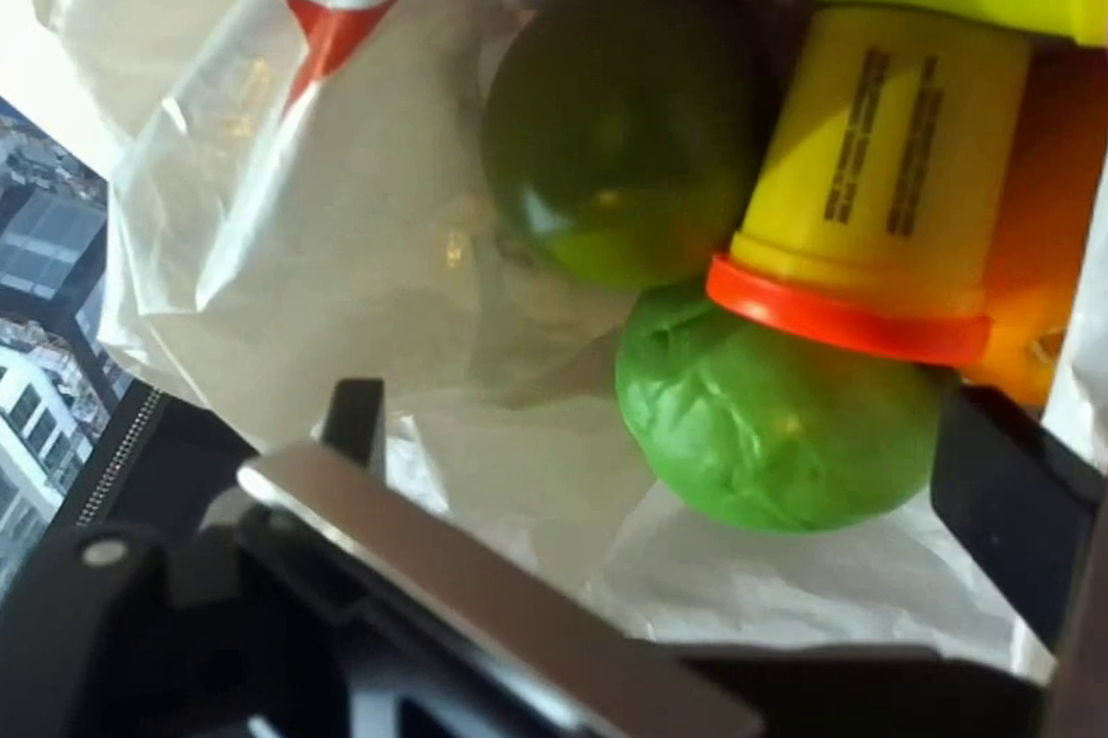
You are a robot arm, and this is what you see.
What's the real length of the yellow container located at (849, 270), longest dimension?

Approximately 5.7 centimetres.

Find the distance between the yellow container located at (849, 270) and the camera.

I'd estimate 17.7 centimetres.

